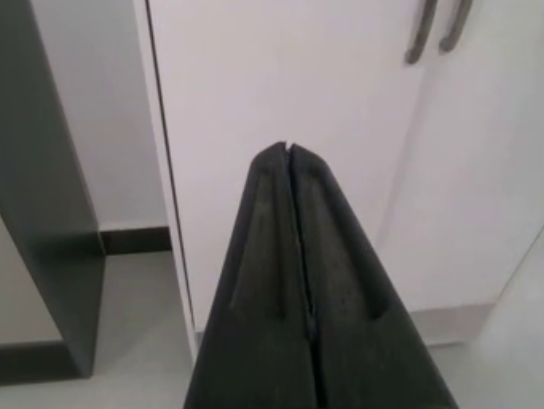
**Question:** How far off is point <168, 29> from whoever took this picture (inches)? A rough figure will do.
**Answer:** Approx. 19 in

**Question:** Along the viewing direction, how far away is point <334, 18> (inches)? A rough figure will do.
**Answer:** Approx. 20 in

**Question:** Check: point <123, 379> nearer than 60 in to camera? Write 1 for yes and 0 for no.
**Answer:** 1

